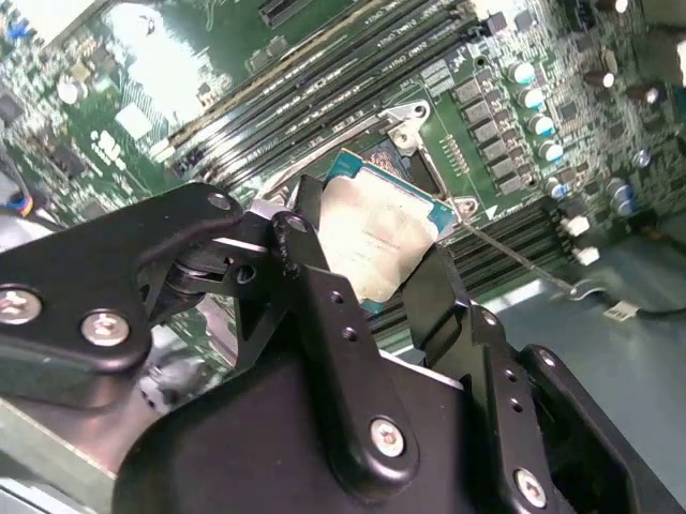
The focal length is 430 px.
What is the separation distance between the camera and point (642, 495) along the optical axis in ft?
0.26

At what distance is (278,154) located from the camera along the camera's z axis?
20.7 cm

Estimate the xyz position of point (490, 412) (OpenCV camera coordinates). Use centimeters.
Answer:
(2.8, 3.0, 8.0)

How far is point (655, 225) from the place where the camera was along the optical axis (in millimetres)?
226

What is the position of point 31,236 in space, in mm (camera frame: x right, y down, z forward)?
(-182, -11, 247)

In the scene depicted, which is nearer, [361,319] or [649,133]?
[361,319]

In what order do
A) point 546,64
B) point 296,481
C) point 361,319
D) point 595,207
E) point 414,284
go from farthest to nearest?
point 595,207 > point 546,64 > point 414,284 > point 361,319 > point 296,481

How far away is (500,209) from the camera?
22.3 centimetres

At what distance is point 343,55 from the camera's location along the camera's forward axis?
0.604 ft

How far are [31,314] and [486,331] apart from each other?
9.9 cm

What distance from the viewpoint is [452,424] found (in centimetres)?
8.1

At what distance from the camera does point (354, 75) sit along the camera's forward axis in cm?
18.8

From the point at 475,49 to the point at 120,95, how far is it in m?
0.16

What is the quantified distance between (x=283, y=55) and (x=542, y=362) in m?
0.16

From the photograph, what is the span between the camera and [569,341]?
20.9cm

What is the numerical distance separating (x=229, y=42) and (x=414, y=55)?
0.08 m

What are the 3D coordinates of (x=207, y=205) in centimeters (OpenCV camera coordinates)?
(-3.2, -1.2, 10.1)

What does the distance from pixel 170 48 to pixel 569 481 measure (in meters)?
0.21

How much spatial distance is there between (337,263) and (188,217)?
0.213ft

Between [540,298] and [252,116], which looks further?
[540,298]

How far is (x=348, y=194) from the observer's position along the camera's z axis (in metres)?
0.14

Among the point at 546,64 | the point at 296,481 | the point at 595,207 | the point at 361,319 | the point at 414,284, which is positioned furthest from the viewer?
the point at 595,207
